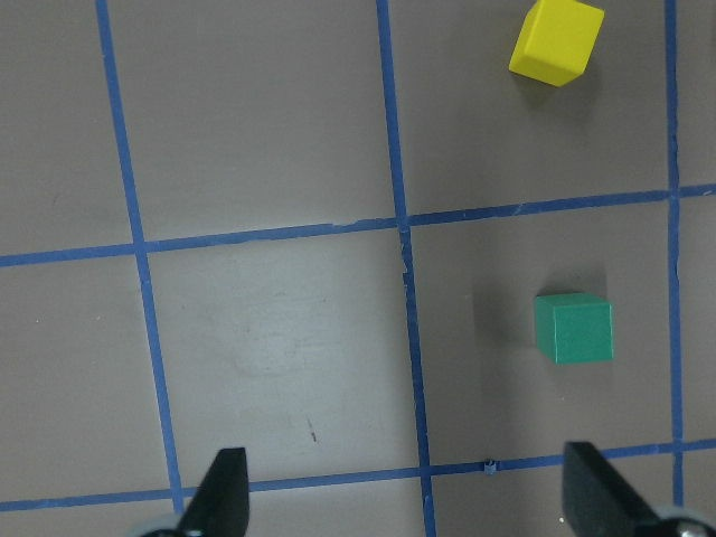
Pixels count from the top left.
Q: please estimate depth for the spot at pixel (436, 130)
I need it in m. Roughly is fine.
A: 0.46 meters
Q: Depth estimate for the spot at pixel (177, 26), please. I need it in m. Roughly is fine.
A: 0.45 meters
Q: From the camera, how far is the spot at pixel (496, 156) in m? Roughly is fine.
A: 0.46 meters
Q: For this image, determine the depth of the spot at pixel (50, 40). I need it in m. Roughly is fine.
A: 0.45 meters
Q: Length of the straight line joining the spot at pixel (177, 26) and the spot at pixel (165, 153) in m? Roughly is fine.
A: 0.11 meters
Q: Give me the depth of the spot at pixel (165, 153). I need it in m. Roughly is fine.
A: 0.46 meters
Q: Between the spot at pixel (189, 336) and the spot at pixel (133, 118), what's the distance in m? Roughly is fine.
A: 0.20 meters
